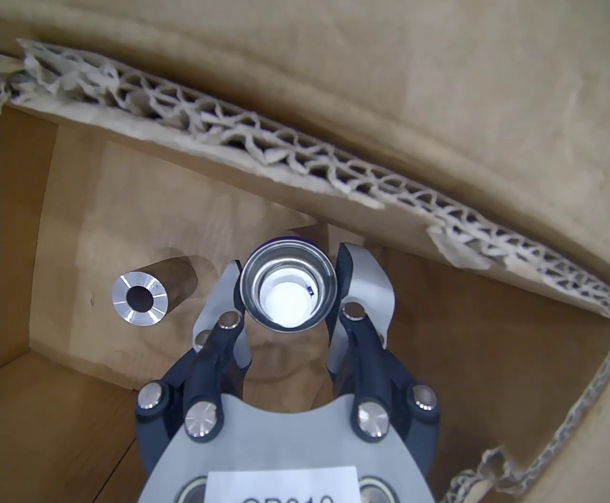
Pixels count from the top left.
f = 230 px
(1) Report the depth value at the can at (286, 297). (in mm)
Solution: About 85 millimeters.
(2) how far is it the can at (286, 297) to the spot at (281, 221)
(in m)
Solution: About 0.113 meters.
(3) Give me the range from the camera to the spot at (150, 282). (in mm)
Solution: About 148 millimeters.
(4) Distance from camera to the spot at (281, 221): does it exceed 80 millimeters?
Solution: Yes.
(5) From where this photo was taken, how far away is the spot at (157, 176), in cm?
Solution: About 18.2 centimeters.
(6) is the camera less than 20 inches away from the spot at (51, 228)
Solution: Yes.
